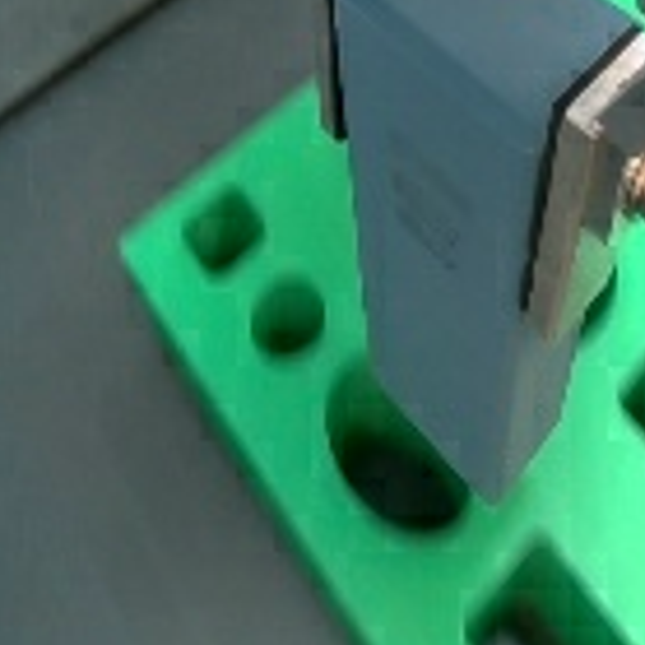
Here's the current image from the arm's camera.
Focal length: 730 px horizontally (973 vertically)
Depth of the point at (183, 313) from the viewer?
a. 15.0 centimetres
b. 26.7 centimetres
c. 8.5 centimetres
b.
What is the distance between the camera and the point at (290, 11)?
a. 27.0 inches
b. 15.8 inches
b.
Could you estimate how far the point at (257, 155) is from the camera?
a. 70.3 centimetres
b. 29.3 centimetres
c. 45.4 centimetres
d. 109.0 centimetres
b.
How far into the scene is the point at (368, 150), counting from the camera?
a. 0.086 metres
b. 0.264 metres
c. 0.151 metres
c.
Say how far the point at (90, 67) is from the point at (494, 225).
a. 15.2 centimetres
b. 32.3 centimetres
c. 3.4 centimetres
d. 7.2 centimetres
b.
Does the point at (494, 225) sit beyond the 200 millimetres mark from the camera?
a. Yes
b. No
b.
